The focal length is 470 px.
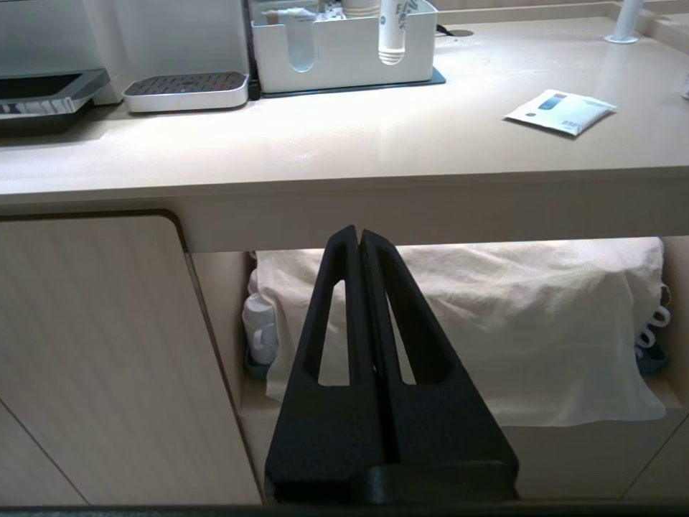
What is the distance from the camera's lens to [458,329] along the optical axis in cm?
83.9

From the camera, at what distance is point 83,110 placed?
72.2 cm

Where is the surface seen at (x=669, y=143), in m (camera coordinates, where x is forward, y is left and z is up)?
(0.578, -0.385, 0.137)

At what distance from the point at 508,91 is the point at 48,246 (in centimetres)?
68.3

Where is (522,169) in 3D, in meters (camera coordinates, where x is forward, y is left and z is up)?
(0.536, -0.198, 0.099)

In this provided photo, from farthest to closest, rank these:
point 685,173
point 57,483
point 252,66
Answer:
point 57,483 > point 252,66 > point 685,173

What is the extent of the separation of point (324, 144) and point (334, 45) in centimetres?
21.0

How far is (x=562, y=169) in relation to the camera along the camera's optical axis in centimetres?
53.4

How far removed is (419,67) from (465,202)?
0.308 meters

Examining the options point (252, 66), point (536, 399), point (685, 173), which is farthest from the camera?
point (536, 399)

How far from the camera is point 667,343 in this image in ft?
2.919

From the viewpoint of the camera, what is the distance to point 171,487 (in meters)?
1.002

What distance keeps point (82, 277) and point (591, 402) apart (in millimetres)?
858

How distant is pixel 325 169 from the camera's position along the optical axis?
21.47 inches

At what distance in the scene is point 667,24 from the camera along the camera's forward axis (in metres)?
0.898

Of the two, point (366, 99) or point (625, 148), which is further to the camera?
point (366, 99)

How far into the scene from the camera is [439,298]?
0.832 meters

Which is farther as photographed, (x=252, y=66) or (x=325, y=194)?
(x=252, y=66)

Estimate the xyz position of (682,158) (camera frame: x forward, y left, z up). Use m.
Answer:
(0.549, -0.379, 0.113)

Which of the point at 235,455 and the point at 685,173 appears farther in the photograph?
the point at 235,455

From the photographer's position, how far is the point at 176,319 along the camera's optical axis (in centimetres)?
65.7

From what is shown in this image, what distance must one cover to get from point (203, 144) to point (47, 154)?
214mm

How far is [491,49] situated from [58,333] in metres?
0.902
